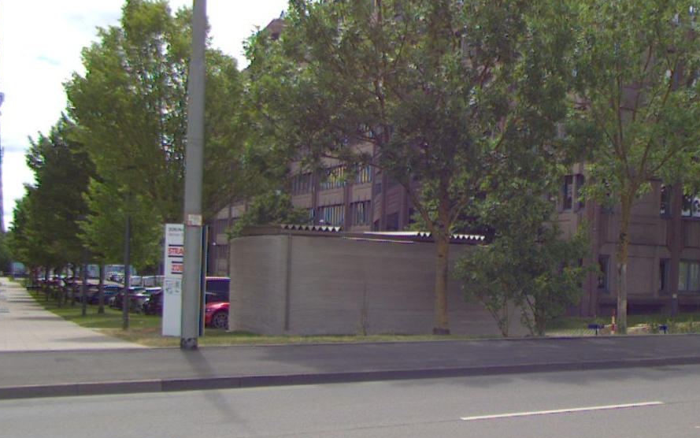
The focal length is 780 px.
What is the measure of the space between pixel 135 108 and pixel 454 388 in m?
10.6

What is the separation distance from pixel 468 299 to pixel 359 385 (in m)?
9.86

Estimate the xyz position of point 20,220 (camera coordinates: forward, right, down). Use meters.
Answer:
(56.09, -22.29, 0.20)

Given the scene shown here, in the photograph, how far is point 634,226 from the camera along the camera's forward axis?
35.6 metres

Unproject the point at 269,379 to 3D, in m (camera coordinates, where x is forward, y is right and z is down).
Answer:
(10.73, -1.09, 2.12)

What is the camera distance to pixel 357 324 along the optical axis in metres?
16.8

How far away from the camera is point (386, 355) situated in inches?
486

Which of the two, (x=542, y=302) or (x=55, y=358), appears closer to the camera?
(x=55, y=358)

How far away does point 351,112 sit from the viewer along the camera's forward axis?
1479 centimetres

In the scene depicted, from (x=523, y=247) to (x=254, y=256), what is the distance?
6.45 metres

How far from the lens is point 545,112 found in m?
15.6

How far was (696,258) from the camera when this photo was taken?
37.5 metres

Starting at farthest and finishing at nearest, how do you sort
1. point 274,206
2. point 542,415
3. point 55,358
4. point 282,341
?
point 274,206 → point 282,341 → point 55,358 → point 542,415

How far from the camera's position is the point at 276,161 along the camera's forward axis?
16.5 m

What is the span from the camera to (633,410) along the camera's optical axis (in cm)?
836

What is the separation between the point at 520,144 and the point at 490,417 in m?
8.84

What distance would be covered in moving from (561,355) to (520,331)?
4.30 metres

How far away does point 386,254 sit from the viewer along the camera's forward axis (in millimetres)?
18811

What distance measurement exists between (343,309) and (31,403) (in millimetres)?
9984

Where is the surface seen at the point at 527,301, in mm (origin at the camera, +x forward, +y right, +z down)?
(18068, 4229, 1879)

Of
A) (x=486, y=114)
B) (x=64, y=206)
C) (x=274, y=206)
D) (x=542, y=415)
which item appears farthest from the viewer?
(x=274, y=206)

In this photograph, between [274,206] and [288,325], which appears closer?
[288,325]

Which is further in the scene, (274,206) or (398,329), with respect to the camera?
(274,206)
